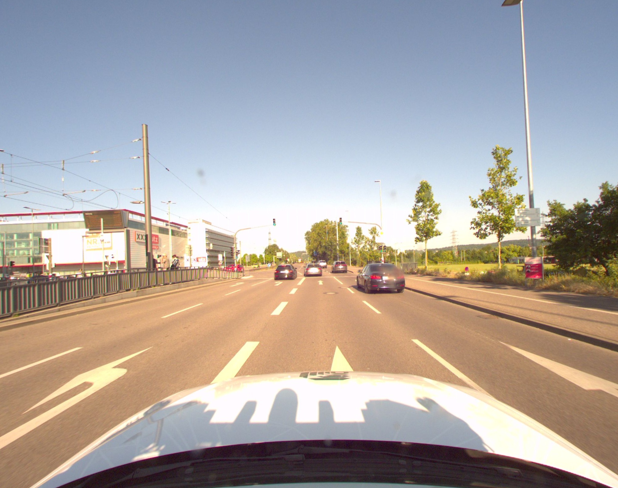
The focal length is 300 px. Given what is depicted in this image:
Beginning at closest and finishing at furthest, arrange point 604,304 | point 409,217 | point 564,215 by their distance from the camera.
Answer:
point 604,304 < point 409,217 < point 564,215

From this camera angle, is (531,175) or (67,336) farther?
(531,175)

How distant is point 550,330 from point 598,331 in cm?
77

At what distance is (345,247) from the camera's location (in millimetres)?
74792

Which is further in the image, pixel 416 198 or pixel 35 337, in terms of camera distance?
pixel 416 198

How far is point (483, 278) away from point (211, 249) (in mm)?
57497

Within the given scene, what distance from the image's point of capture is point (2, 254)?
221 feet

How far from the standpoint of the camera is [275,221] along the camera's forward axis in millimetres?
34909

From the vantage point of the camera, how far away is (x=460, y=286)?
13.9m

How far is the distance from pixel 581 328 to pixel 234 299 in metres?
11.3

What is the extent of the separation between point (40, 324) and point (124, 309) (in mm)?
2661

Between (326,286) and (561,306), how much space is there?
502 inches

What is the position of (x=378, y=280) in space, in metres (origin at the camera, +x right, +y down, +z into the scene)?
(3.04, 1.58, 12.90)

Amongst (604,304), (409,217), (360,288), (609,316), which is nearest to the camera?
(609,316)

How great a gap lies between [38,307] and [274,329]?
7.35 m

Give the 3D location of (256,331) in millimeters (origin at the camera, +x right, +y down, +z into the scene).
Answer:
(-1164, 1956, 6718)

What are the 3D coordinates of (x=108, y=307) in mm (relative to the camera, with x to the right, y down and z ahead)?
(-7187, 2288, 11001)

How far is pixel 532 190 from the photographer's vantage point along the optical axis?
12.3 meters

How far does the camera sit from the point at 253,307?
10437mm

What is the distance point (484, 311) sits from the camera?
8.33 m

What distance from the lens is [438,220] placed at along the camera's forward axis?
28.0 meters

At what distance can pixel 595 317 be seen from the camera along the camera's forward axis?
6336 millimetres

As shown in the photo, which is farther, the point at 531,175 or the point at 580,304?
the point at 531,175
